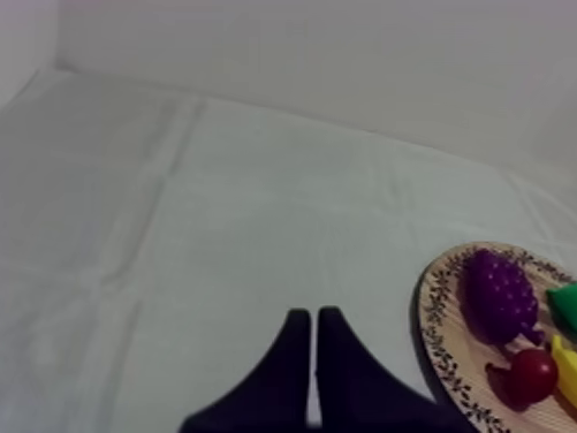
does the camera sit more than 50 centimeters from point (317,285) no
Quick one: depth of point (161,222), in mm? About 415 millimeters.
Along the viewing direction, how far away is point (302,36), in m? That's 0.626 meters.
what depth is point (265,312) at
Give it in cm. It's roughly 35.8 centimeters from the lens.
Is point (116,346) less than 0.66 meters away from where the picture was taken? yes
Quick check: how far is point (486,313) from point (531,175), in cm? Around 47.7 centimeters.
